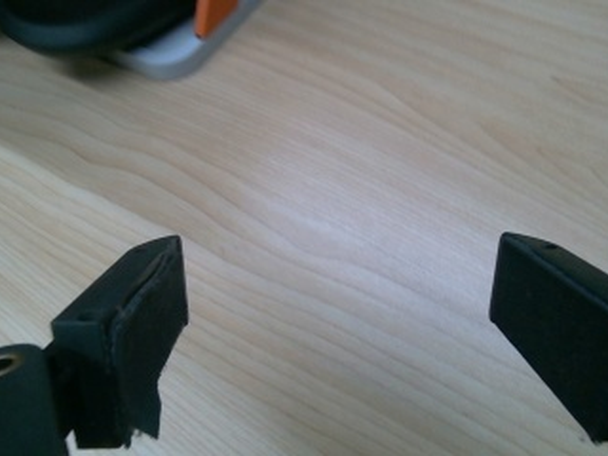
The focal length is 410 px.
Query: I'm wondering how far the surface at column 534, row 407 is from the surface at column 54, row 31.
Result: I get 287 mm.
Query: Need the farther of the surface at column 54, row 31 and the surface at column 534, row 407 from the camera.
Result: The surface at column 54, row 31 is farther.
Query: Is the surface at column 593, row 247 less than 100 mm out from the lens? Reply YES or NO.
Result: NO
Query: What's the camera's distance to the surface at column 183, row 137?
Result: 229 mm, roughly.
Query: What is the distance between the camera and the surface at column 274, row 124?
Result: Roughly 231 mm.
